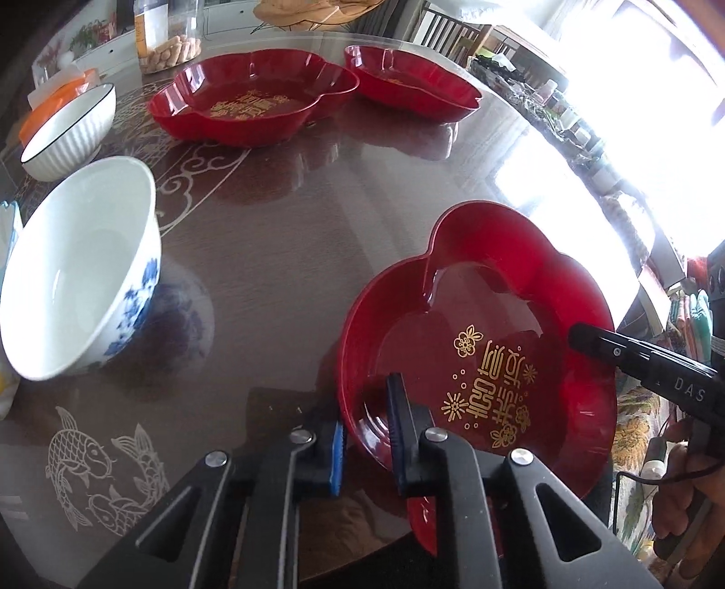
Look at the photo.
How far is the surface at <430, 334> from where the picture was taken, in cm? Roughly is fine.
About 14 cm
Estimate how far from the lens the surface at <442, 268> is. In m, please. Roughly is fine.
About 0.15 m
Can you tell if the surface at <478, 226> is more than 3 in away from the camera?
Yes
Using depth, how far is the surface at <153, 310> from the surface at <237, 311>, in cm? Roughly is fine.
About 5 cm
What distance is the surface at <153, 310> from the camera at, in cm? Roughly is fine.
About 12 cm
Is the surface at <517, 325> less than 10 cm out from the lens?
No
